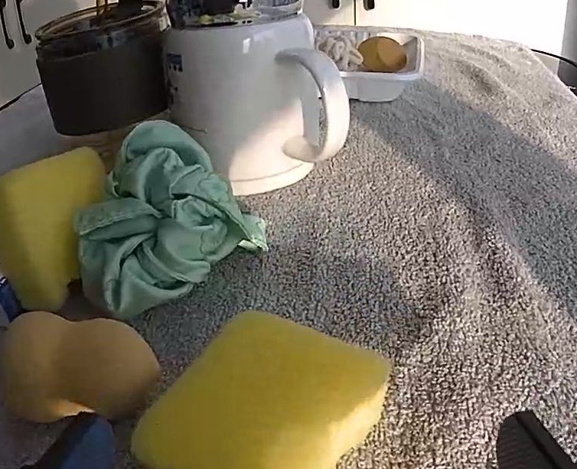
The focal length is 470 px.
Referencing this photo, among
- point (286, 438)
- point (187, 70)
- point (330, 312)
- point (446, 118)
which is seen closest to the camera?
point (286, 438)

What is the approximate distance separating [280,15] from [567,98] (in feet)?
1.163

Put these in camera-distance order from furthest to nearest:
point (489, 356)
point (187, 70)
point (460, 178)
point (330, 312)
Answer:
point (460, 178)
point (187, 70)
point (330, 312)
point (489, 356)

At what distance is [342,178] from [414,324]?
122 mm

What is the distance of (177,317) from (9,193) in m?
0.091

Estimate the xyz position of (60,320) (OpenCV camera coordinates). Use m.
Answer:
(-0.079, 0.028, 0.147)

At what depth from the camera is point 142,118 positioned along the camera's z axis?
27.3 cm

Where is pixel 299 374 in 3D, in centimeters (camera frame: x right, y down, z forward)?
(0.3, 4.1, 13.3)

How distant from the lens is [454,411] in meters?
0.145

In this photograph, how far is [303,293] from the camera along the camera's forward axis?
0.200 meters

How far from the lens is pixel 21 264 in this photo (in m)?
0.175

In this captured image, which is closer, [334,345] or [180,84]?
[334,345]

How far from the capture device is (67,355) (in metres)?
0.136

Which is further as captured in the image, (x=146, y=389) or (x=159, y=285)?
(x=159, y=285)

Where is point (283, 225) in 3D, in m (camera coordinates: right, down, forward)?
(-0.003, -0.005, 0.244)

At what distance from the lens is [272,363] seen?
136mm

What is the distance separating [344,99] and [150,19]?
12.8 cm

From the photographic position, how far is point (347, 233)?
0.771 ft

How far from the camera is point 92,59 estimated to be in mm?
240

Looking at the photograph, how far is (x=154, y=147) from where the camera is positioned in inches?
7.86

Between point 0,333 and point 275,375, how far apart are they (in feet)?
0.475

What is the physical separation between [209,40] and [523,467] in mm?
224
